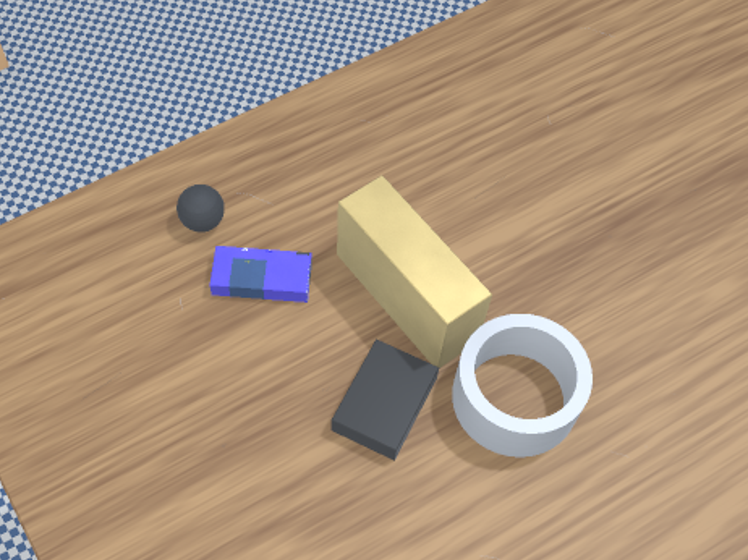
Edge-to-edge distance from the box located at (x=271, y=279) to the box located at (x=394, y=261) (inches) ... 0.9 inches
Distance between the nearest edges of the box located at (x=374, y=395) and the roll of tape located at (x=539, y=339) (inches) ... 0.5 inches
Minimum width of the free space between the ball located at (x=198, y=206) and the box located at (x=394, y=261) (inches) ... 3.9 inches
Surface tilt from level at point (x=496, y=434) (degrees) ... 89 deg
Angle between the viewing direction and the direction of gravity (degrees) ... 30 deg
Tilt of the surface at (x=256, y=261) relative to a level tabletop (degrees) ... 0 deg
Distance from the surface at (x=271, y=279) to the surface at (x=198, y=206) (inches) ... 3.4 inches
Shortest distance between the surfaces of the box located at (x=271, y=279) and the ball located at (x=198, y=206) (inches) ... 0.7 inches
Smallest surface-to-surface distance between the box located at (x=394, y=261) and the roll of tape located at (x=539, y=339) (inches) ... 0.2 inches
